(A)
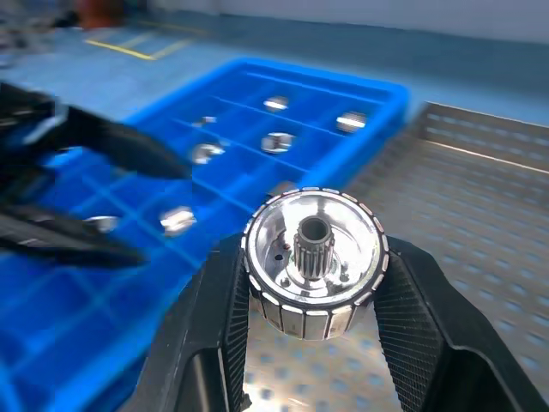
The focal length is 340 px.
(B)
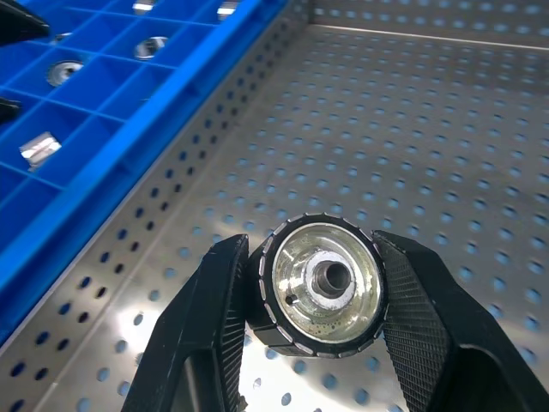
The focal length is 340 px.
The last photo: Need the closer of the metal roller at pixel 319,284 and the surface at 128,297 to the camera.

the metal roller at pixel 319,284

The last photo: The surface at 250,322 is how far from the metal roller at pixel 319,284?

2.2 centimetres

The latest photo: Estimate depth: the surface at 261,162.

26.0 centimetres

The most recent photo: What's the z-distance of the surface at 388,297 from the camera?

8.8 centimetres

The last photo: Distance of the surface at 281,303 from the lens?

8.4 centimetres

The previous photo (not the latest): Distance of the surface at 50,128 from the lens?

17.9 centimetres

